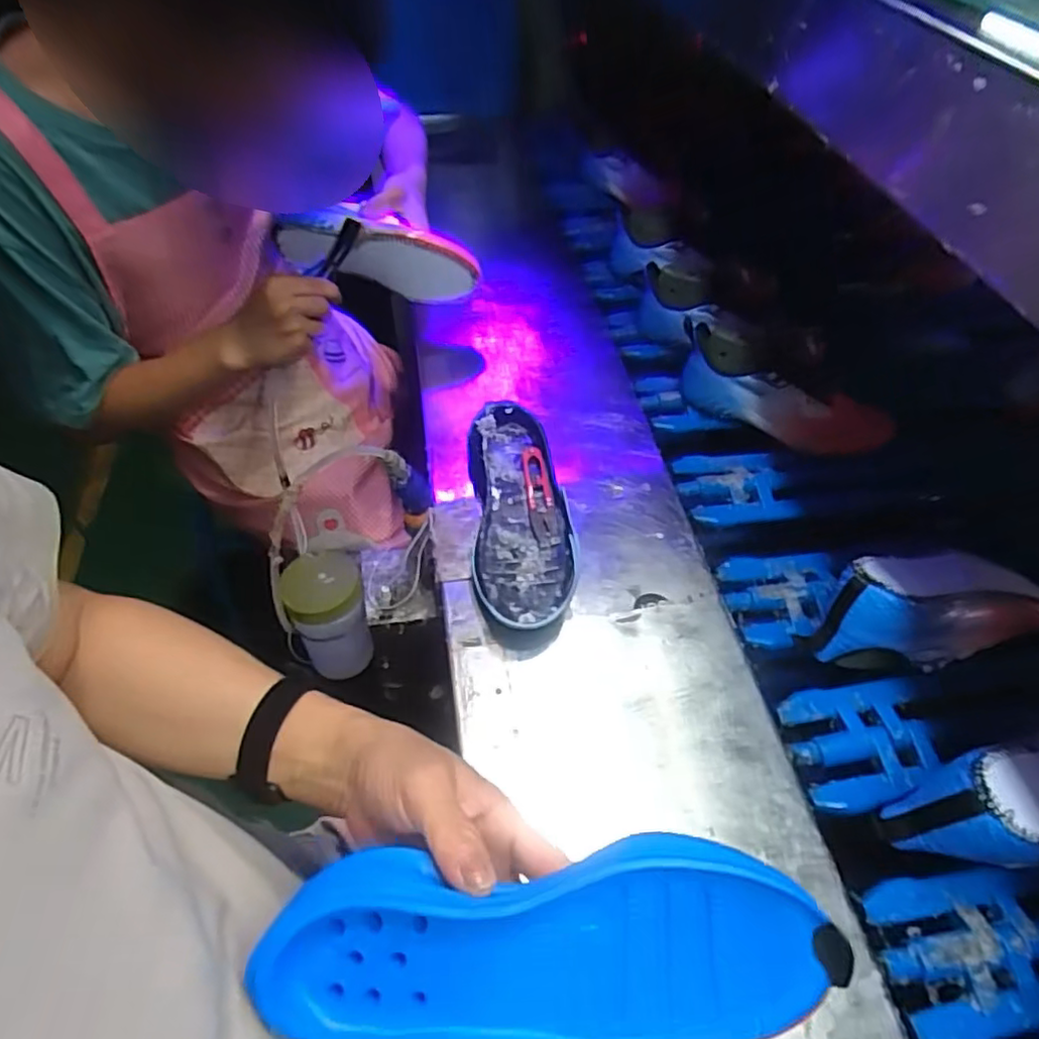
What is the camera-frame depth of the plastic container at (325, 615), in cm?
63.5
